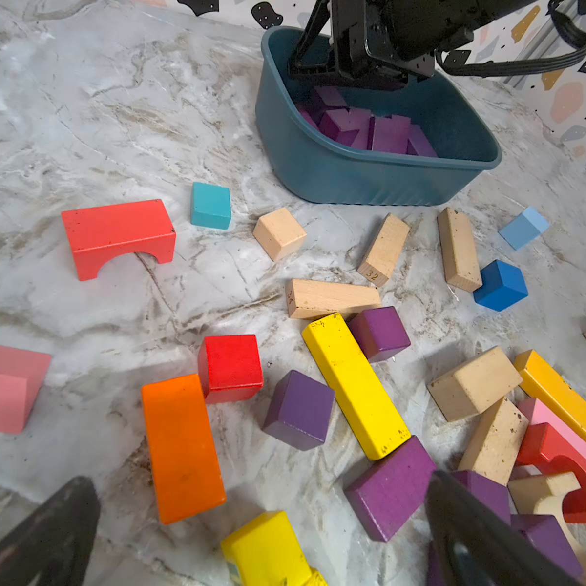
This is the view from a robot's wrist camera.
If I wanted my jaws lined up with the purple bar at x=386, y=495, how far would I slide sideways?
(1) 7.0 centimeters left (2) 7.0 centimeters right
2
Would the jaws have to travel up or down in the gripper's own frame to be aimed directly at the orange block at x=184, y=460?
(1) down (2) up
1
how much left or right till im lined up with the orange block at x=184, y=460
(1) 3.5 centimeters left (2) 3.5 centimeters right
1
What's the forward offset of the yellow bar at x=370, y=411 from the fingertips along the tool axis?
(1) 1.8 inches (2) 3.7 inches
2
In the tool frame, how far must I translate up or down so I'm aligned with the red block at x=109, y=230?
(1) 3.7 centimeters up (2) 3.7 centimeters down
1
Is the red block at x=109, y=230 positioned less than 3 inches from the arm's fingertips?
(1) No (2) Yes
1
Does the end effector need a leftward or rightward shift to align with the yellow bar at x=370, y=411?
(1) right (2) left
1
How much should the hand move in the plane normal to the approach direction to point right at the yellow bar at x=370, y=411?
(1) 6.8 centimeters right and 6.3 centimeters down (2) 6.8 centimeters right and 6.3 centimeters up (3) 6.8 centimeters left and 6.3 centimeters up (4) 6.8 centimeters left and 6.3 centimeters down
1
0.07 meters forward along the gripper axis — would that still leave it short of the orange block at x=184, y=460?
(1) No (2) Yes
1
